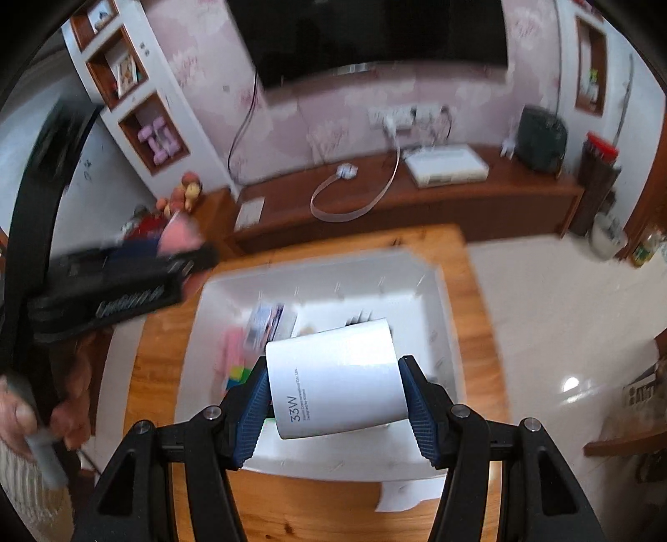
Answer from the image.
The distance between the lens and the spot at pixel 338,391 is 10 centimetres.
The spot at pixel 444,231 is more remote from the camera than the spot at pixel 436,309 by 13 centimetres.
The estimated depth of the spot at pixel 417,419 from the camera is 8 centimetres.
